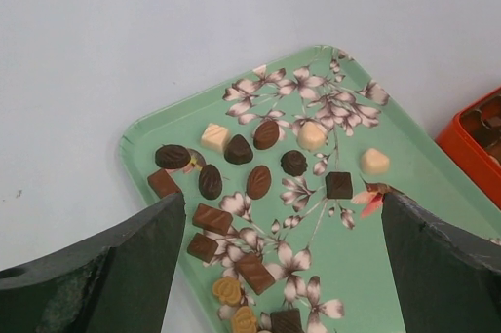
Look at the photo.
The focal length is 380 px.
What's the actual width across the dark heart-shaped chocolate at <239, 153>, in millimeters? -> 27
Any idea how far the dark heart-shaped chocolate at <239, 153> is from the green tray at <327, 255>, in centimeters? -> 14
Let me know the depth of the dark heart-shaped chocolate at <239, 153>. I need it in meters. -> 0.40
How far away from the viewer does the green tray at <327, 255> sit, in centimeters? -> 37
